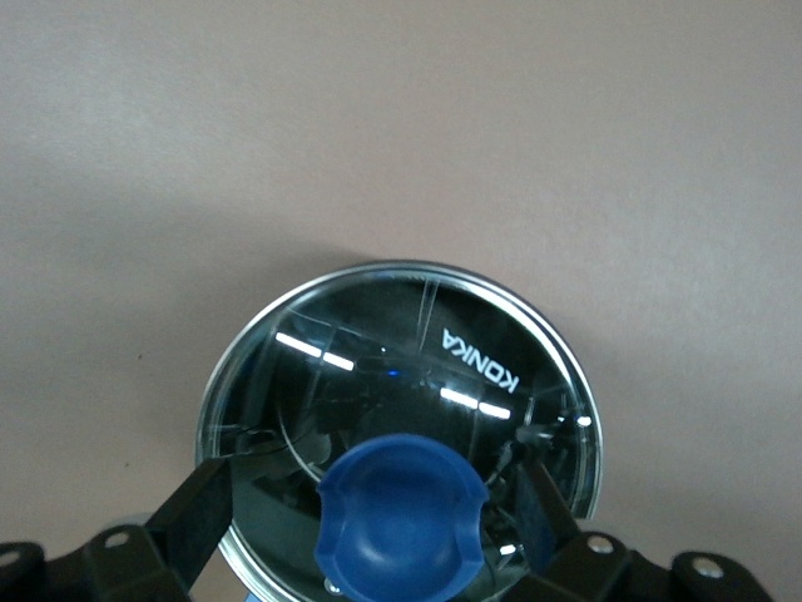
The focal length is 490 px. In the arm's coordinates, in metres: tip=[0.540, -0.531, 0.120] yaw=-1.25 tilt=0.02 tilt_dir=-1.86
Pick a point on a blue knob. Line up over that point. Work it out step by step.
Blue knob: at (401, 521)
Going straight down, the gripper lands at: (374, 490)
Gap right in the picture ≈ 0.009 m
Gap up in the picture ≈ -0.008 m
Picture right, in the arm's axes = (cos(yaw), sin(yaw)) = (cos(-1.25), sin(-1.25)) = (0.315, -0.949)
Picture up, in the arm's axes = (-sin(yaw), cos(yaw)) = (0.949, 0.315)
Move = gap right · picture right + gap up · picture up = 0.009 · (0.315, -0.949) + (-0.008) · (0.949, 0.315) = (-0.005, -0.011) m
Goal = tip + move = (0.540, -0.531) + (-0.005, -0.011) = (0.535, -0.542) m
Length of the move = √((-0.005)² + (-0.011)²) = 0.012 m
Lined up before the move (within 0.02 m)? 0.012 < 0.02, so yes
